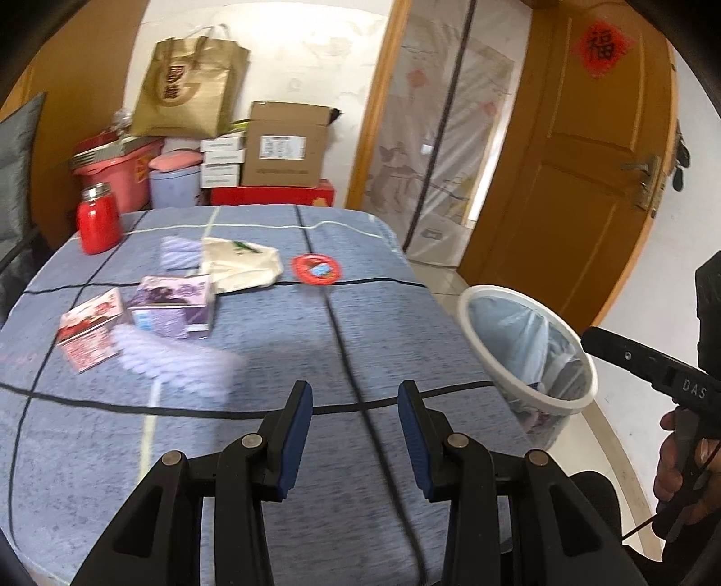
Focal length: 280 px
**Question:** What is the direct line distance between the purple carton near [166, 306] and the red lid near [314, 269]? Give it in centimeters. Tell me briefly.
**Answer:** Close to 14.0 centimetres.

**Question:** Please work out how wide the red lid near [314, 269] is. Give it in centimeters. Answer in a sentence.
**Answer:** It's about 4.7 centimetres across.

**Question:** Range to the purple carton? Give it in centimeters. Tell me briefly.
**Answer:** 18.6 centimetres.

